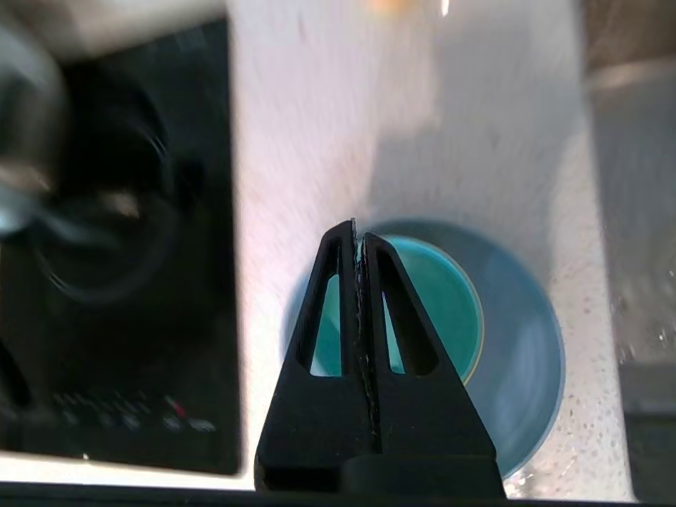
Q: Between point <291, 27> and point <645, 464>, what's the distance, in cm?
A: 45.1 centimetres
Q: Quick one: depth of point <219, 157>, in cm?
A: 41.4 centimetres
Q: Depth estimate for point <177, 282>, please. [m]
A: 0.412 metres
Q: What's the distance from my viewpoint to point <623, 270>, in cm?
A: 58.9 centimetres
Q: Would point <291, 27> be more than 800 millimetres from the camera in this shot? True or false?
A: false
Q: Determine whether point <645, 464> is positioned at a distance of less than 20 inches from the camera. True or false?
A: true
